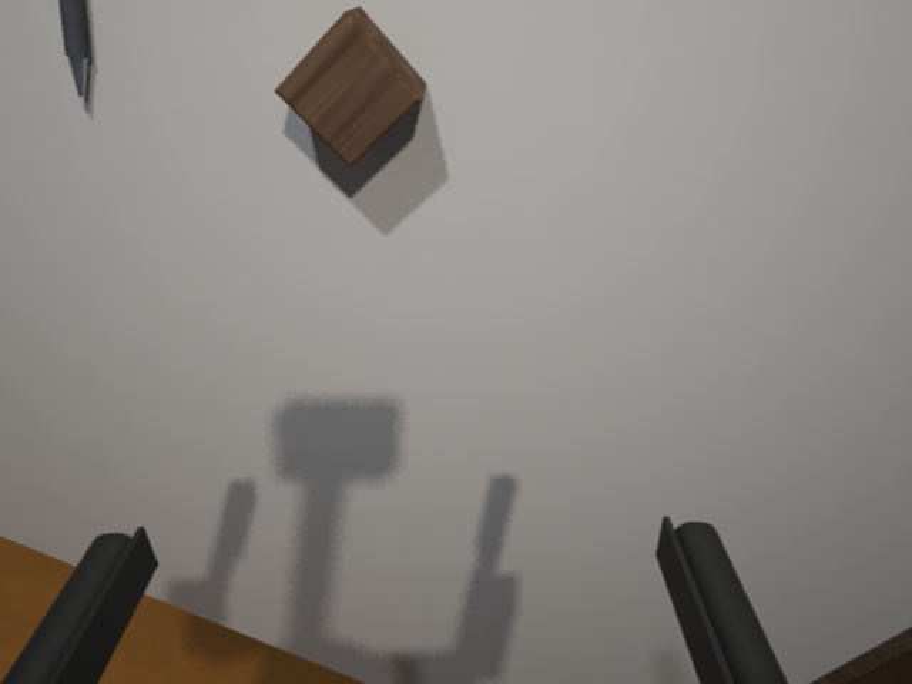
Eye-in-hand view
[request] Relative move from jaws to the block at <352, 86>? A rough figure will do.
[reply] left 1 inch, up 3 inches and forward 5 inches
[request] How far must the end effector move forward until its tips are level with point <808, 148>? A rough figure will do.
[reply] 6 inches
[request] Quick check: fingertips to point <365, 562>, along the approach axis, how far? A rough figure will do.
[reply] 7 inches
